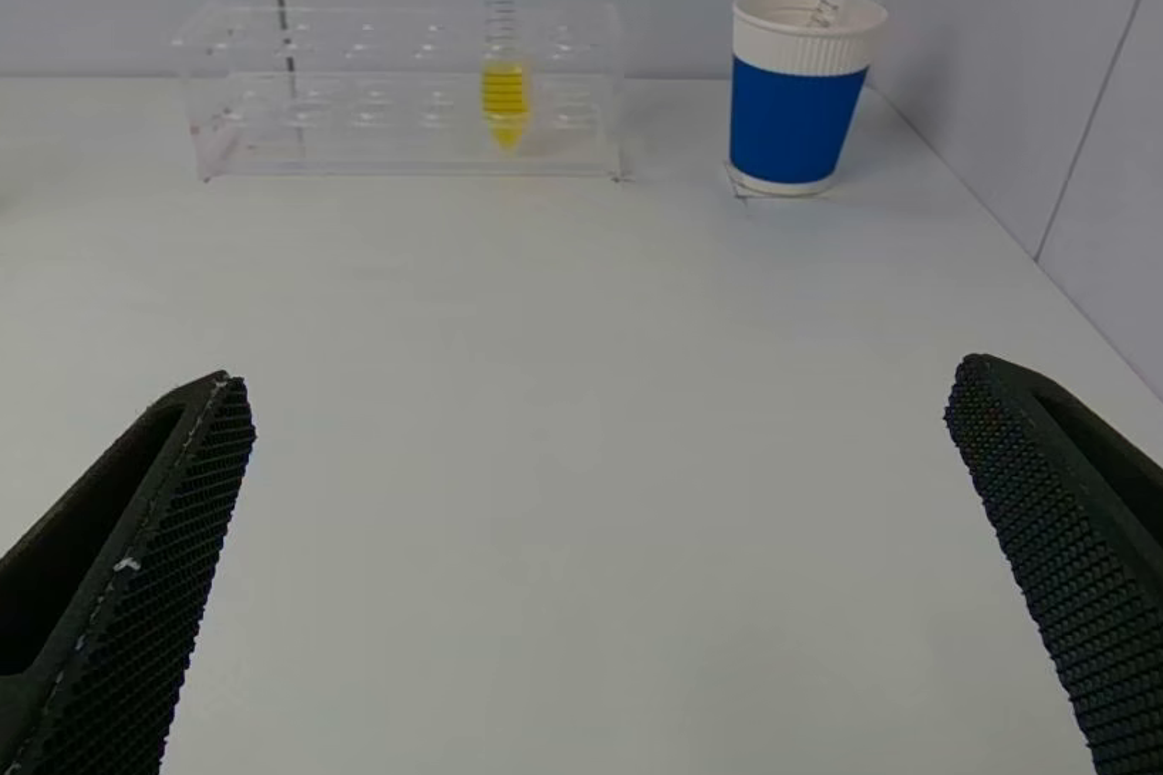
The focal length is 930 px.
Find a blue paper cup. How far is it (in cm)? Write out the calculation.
Location: (802, 61)
Edge pixels: (733, 89), (858, 93)
Size in pixels = √((858 − 733)² + (93 − 89)²) = 125 px
Actual size ≈ 6.2 cm
Distance from the camera = focal length × actual size / size in pixels = 930 × 6.2 / 125 = 46.1 cm
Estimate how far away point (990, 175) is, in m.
0.494
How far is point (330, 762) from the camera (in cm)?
23.7
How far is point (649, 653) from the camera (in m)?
0.265
